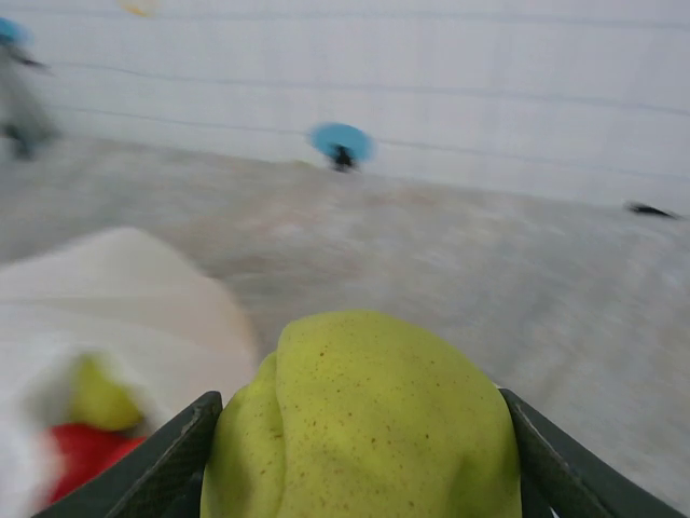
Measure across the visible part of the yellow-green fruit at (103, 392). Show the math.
Physical size ≈ 4.9 cm
Edge pixels: (72, 385), (133, 400)
Apparent size = √((133 − 72)² + (400 − 385)²) = 63 px
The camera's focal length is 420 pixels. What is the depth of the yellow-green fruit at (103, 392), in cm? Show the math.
Depth = focal length × physical size ÷ apparent size = 420 × 4.9 ÷ 63 = 32.7 cm
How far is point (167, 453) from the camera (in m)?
0.067
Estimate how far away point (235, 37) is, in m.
0.508
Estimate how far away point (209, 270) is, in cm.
48.3
